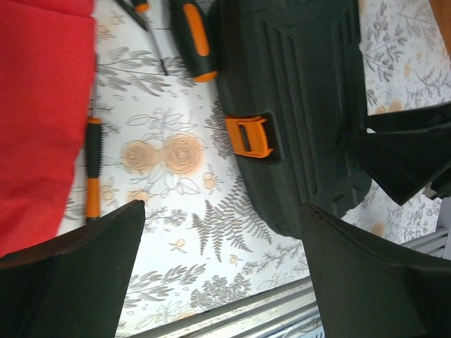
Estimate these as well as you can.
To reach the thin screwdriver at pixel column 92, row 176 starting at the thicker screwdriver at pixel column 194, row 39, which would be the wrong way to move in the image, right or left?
Right.
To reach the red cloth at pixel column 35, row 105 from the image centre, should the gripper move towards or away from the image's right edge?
Away from.
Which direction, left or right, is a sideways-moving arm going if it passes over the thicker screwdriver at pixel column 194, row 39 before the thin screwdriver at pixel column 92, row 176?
Left.
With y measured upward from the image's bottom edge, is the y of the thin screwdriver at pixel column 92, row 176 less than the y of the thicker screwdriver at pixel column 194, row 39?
Yes.
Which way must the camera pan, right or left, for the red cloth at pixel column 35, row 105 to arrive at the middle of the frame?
Left.
